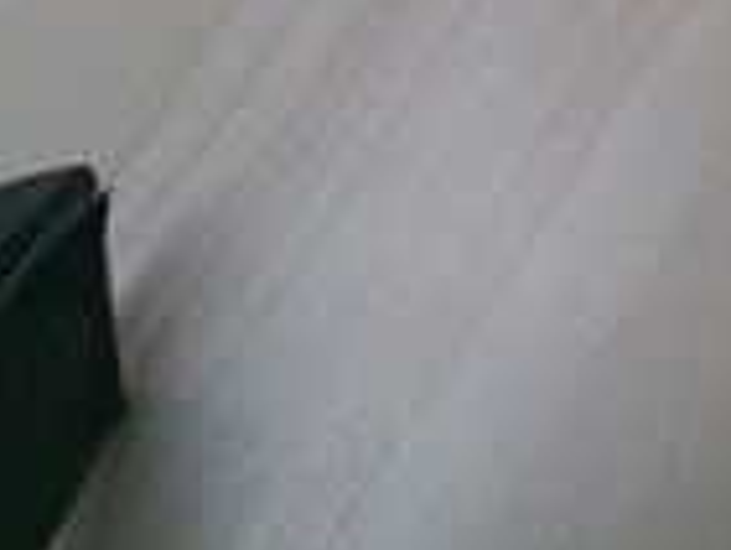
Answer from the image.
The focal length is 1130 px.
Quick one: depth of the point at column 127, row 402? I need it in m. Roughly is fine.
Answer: It's about 0.11 metres away.
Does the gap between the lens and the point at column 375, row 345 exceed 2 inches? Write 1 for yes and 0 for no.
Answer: 1
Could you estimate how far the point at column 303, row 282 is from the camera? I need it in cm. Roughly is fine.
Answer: I'd estimate 11 centimetres.
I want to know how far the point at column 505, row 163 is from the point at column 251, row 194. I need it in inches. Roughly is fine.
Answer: The distance is about 1 inch.
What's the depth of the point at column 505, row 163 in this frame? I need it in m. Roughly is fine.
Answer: It's roughly 0.11 metres from the lens.
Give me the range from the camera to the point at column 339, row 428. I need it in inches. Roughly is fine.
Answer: It's 4 inches away.
